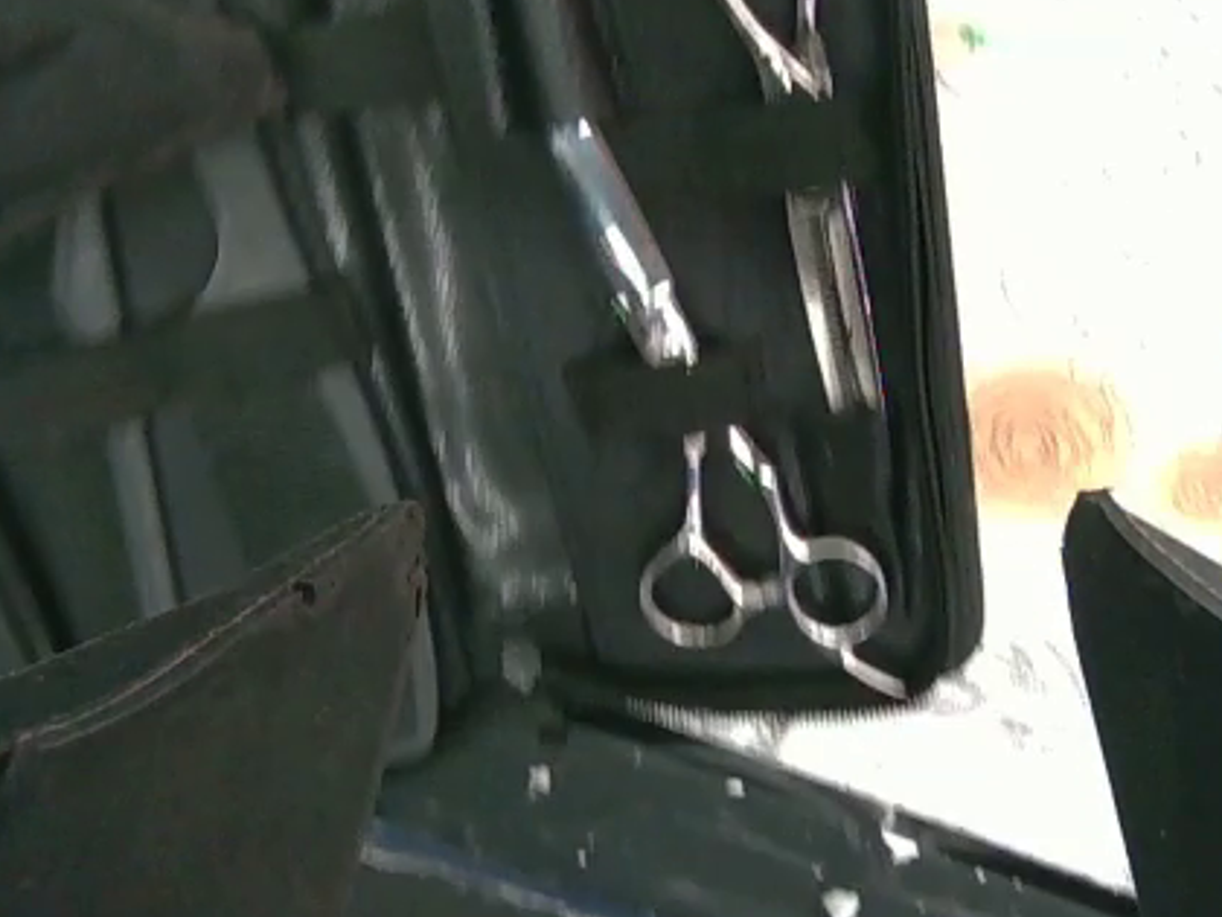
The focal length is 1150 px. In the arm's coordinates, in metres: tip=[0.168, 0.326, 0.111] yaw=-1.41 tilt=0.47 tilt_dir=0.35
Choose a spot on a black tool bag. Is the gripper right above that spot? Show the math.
Black tool bag: pixel (219, 24)
Where the gripper would land: (790, 303)
Offset right in the image ≈ -0.095 m
Offset up in the image ≈ 0.056 m
Image right, in the arm's axes = (cos(yaw), sin(yaw)) = (cos(-1.41), sin(-1.41)) = (0.160, -0.987)
Image up, in the arm's axes = (-sin(yaw), cos(yaw)) = (0.987, 0.160)
Move = offset right * image right + offset up * image up = -0.095 * (0.160, -0.987) + 0.056 * (0.987, 0.160) = (0.040, 0.103) m
New position = tip + move = (0.168, 0.326) + (0.040, 0.103) = (0.208, 0.429) m
Length of the move = sqrt(0.040^2 + 0.103^2) = 0.110 m
Lined up (within 0.02 m)? 0.110 >= 0.02, so no
